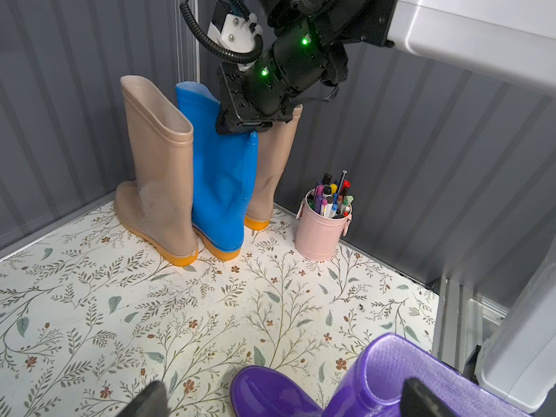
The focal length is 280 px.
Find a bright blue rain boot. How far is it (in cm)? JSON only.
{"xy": [225, 155], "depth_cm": 43.3}
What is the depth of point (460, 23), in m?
0.199
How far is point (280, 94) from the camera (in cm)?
31.5
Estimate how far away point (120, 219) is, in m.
0.567
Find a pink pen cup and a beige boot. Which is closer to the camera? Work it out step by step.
Pink pen cup: at (319, 233), depth ≈ 55.3 cm
Beige boot: at (275, 139), depth ≈ 48.5 cm
Depths: 48.5 < 55.3
Closer to the camera: beige boot
